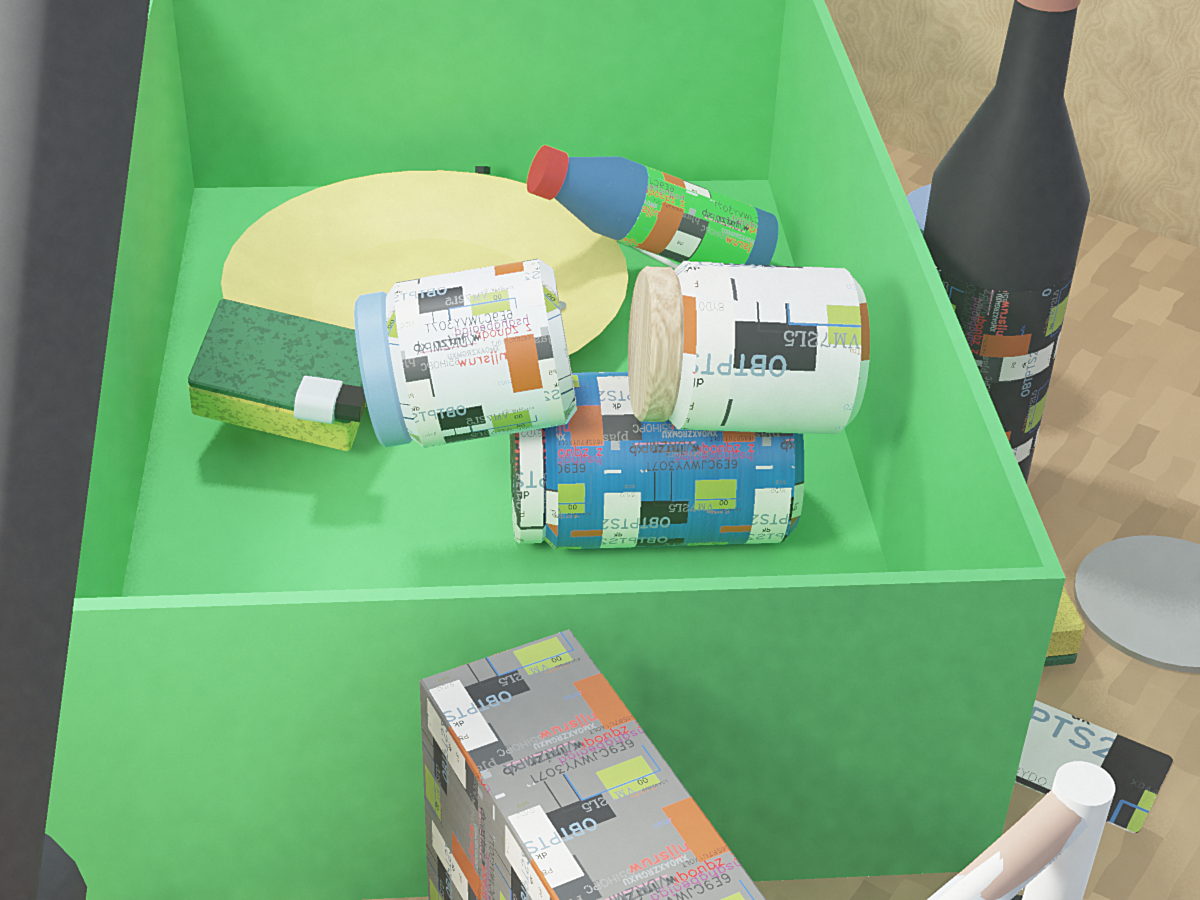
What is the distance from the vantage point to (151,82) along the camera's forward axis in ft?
3.466

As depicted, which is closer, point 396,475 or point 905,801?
point 905,801

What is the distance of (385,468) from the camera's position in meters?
1.002

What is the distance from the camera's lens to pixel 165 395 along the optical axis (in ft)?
3.438

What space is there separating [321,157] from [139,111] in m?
0.224

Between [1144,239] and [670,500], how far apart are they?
0.484 metres

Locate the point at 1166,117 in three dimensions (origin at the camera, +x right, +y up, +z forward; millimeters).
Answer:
(363, 213, 1183)

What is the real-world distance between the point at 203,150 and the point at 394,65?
14.1 cm

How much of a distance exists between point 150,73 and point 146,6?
69.6cm

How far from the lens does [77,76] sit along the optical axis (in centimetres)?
38.0

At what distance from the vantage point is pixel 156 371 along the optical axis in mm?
1047

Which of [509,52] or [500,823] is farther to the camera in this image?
[509,52]

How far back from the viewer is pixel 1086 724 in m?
0.870

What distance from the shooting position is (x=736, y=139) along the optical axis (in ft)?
4.075

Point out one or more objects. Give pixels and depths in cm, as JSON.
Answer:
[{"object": "jar", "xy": [465, 355], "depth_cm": 83.7}]

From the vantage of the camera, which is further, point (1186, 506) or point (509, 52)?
point (509, 52)

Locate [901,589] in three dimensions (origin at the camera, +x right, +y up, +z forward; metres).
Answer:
(0.113, -0.052, 0.693)

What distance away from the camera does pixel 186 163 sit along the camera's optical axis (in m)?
1.195
